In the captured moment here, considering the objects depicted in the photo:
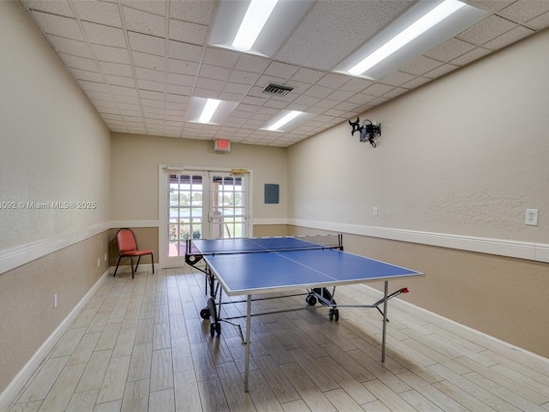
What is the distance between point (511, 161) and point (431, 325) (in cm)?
178

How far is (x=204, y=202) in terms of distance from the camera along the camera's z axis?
237 inches

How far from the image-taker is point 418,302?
3.18m

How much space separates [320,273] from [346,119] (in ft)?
9.99

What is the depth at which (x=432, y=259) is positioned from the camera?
3029 mm

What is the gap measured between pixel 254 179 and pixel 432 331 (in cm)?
451

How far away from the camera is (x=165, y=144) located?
18.6 ft

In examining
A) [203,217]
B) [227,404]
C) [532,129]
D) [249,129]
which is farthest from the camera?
[203,217]

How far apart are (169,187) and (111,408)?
4.48 meters

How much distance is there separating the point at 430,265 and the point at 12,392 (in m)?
3.62

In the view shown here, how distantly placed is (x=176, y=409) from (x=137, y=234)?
435 centimetres

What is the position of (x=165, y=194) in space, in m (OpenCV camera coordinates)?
(-2.16, -0.22, 5.69)

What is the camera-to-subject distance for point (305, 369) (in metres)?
2.16

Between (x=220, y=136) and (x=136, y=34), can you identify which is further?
(x=220, y=136)

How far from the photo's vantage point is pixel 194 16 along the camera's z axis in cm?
205

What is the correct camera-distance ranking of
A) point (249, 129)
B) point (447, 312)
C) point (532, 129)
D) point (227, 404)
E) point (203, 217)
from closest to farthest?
1. point (227, 404)
2. point (532, 129)
3. point (447, 312)
4. point (249, 129)
5. point (203, 217)

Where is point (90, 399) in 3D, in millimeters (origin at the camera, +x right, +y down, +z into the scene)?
(-1176, 1239, 1835)

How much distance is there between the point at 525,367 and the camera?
7.08 ft

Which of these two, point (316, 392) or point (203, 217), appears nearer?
point (316, 392)

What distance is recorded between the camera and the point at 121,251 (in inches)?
193

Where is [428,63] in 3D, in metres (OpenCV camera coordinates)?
(1.47, -1.36, 2.65)

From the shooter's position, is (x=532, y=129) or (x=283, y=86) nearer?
(x=532, y=129)

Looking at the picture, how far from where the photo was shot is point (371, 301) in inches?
147
